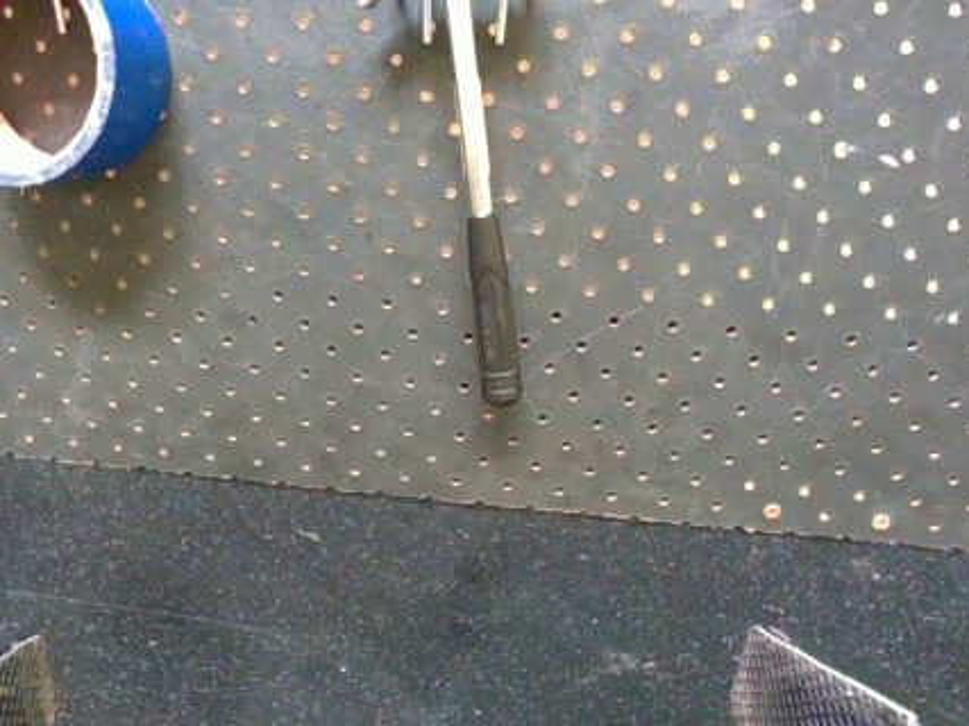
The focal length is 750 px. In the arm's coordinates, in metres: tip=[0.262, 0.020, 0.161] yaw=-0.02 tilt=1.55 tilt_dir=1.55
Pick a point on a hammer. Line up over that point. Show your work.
Hammer: at (482, 209)
Where the gripper would land: below the picture
Gap right in the picture ≈ 0.031 m
Gap up in the picture ≈ 0.238 m
Picture right, in the arm's axes = (cos(yaw), sin(yaw)) = (cos(-0.02), sin(-0.02)) = (1.000, -0.020)
Picture up, in the arm's axes = (-sin(yaw), cos(yaw)) = (0.020, 1.000)
Move = gap right * picture right + gap up * picture up = 0.031 * (1.000, -0.020) + 0.238 * (0.020, 1.000) = (0.036, 0.237) m
New position = tip + move = (0.262, 0.020) + (0.036, 0.237) = (0.298, 0.257) m
Length of the move = sqrt(0.036^2 + 0.237^2) = 0.240 m
Lined up to begin with (within 0.02 m)? 0.240 >= 0.02, so no
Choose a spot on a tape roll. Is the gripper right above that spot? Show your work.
Tape roll: at (28, 82)
Where the gripper would land: below the picture
Gap right in the picture ≈ -0.166 m
Gap up in the picture ≈ 0.275 m
Picture right, in the arm's axes = (cos(yaw), sin(yaw)) = (cos(-0.02), sin(-0.02)) = (1.000, -0.020)
Picture up, in the arm's axes = (-sin(yaw), cos(yaw)) = (0.020, 1.000)
Move = gap right * picture right + gap up * picture up = -0.166 * (1.000, -0.020) + 0.275 * (0.020, 1.000) = (-0.161, 0.278) m
New position = tip + move = (0.262, 0.020) + (-0.161, 0.278) = (0.101, 0.298) m
Length of the move = sqrt((-0.161)^2 + 0.278^2) = 0.321 m
Lined up (within 0.02 m)? 0.321 >= 0.02, so no
